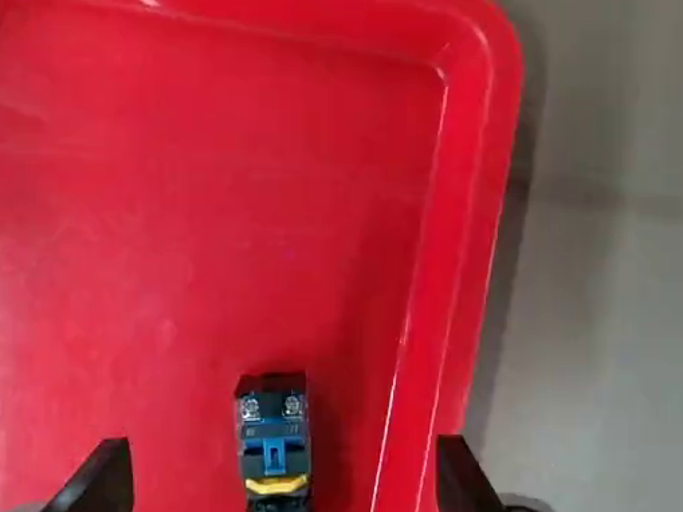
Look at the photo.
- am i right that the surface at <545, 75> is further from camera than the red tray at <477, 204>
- yes
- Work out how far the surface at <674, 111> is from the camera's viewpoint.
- approximately 25.4 cm
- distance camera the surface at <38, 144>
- approximately 22.4 cm
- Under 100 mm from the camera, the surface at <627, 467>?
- no
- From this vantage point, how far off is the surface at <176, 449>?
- approximately 23.3 cm
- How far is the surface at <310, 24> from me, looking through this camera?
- approximately 22.4 cm
